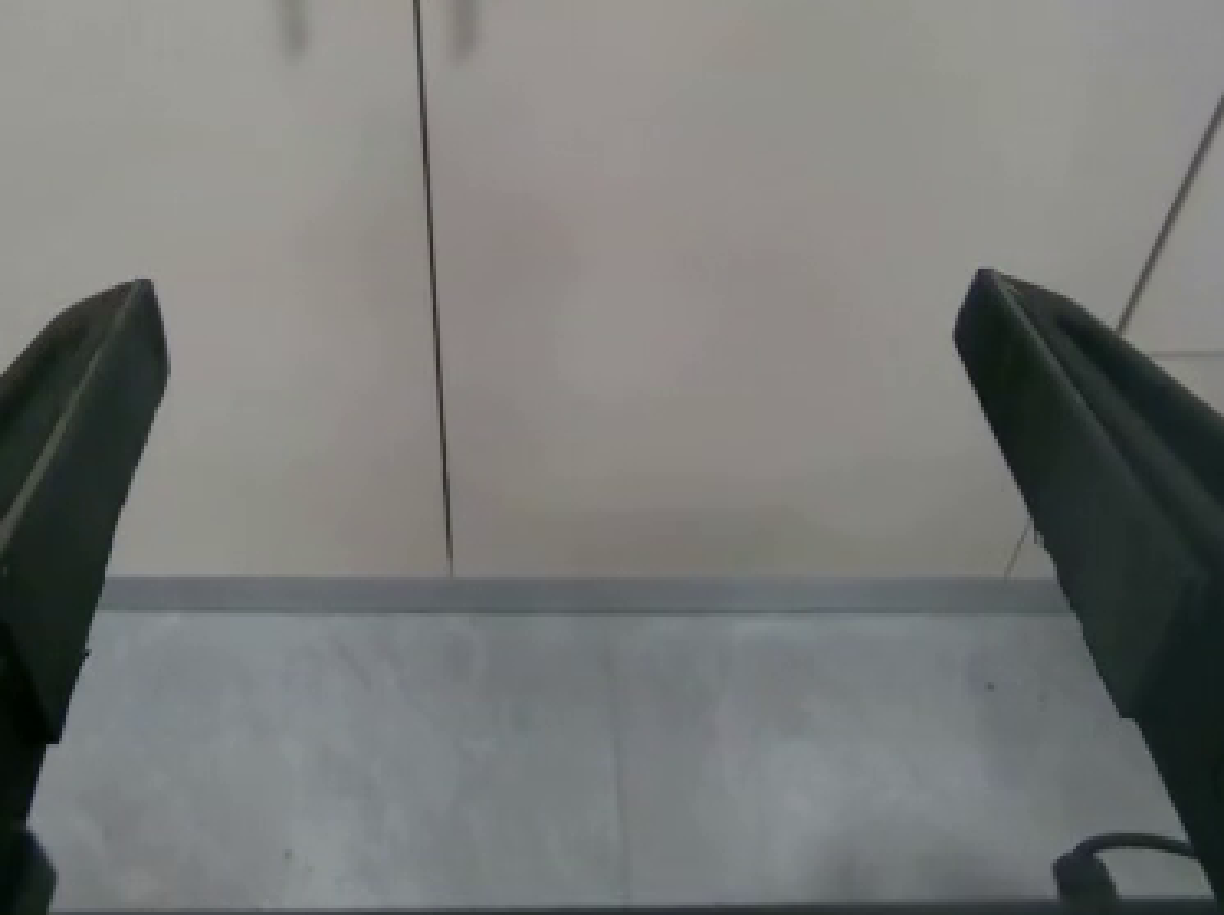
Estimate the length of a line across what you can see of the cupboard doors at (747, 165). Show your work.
Real size: about 40.3 cm
Edges: (434, 165), (1186, 165)
Apparent size = 1186 - 434 = 752 px
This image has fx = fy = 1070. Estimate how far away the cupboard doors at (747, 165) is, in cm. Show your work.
Depth = focal length * real size / apparent size = 1070 * 40.3 / 752 = 57.3 cm
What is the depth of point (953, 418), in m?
0.681
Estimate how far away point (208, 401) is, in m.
0.673
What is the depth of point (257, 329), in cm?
63.5
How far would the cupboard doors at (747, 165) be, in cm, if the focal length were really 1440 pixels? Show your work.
Depth = focal length * real size / apparent size = 1440 * 40.3 / 752 = 77.2 cm
